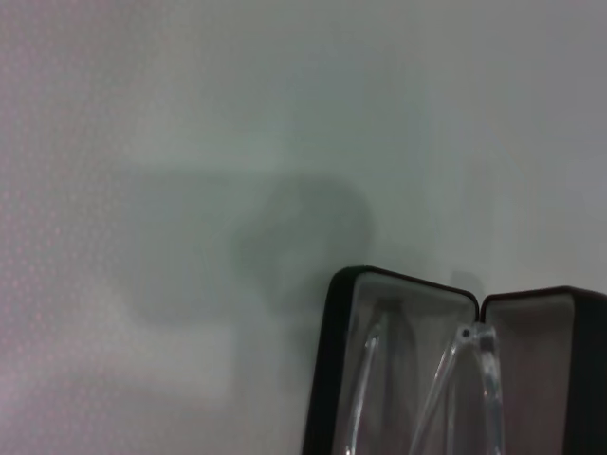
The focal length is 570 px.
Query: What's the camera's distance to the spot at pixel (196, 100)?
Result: Roughly 0.171 meters.
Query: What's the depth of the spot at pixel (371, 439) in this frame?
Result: Around 0.181 meters.
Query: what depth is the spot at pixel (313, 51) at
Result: I'd say 0.198 meters.
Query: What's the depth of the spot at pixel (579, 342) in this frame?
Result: I'd say 0.159 meters.
